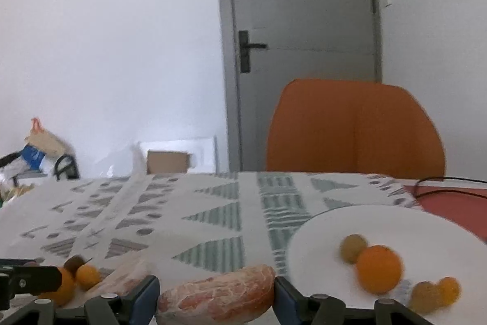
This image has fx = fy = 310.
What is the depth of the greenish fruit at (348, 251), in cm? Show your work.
Physical size ≈ 2.8 cm
Opposite edges: (342, 260), (360, 235)
Size in pixels = √((360 − 342)² + (260 − 235)²) = 31 px
Depth = focal length × physical size / size in pixels = 310 × 2.8 / 31 = 28.0 cm
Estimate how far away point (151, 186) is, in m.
0.497
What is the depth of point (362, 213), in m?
0.298
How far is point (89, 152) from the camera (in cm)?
184.0
